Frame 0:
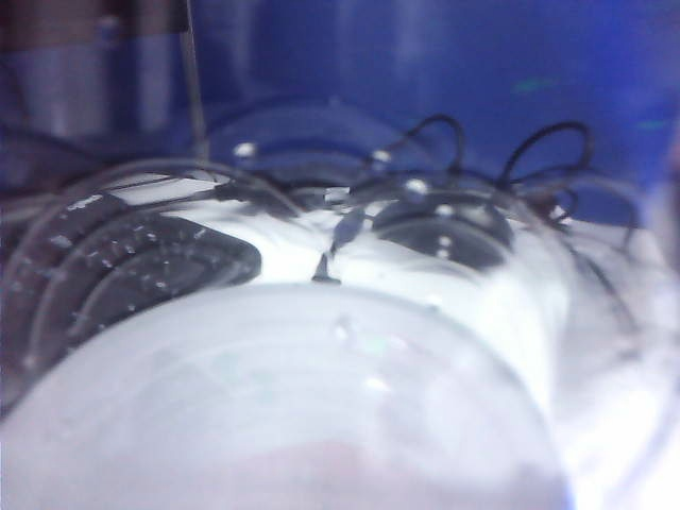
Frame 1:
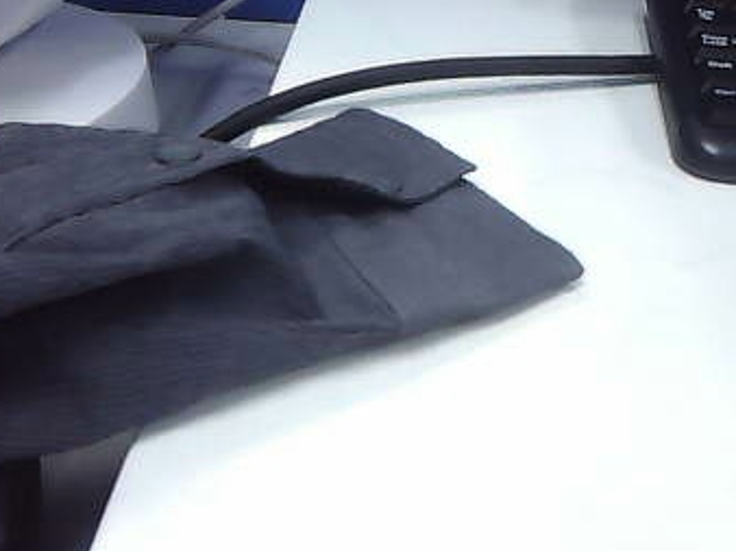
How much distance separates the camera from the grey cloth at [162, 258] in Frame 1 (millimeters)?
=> I'd say 220 millimetres.
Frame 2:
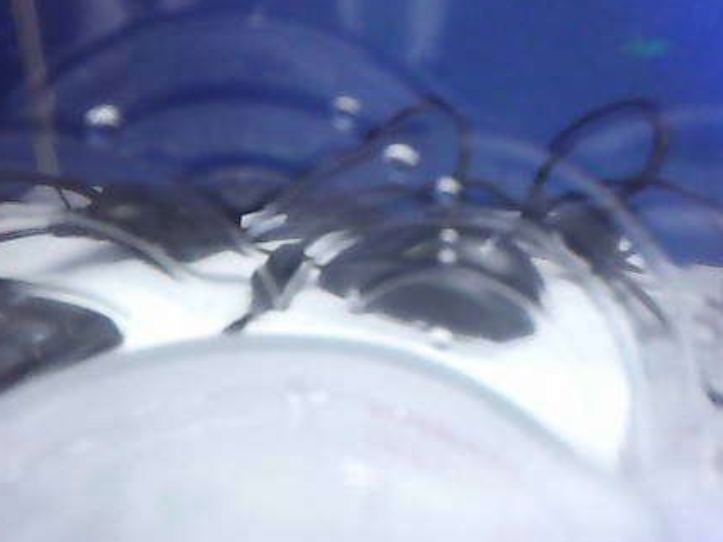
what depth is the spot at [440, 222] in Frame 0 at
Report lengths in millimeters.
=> 350 millimetres or so.
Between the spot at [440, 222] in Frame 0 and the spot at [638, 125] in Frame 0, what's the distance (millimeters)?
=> That's roughly 300 millimetres.
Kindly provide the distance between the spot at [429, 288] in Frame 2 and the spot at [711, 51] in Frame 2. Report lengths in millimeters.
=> ~292 millimetres
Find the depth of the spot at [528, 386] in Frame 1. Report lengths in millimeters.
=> About 246 millimetres from the camera.
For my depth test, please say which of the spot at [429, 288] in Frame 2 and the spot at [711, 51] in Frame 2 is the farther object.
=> The farther one is the spot at [711, 51] in Frame 2.
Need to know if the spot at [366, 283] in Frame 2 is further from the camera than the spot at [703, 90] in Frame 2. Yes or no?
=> No
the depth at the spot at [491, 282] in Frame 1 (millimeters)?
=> About 271 millimetres from the camera.
